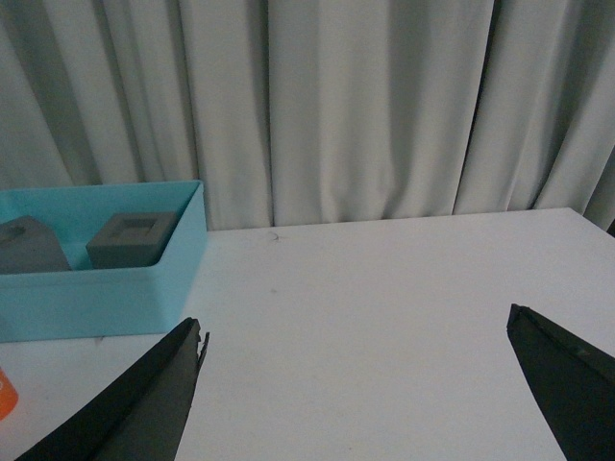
[request] To protect a centred gripper from the blue box at <146, 292>, on which side should a bumper pad go, right or left?
a) right
b) left
[reply] b
[request] Viewed in portrait after an anticlockwise quarter-turn, does the blue box at <146, 292> lie toward the top or bottom?
a) top
b) bottom
[reply] b
[request] Pushing the orange cylinder at <10, 394> leftward: does that bring it nearer the image centre?
a) no
b) yes
[reply] a
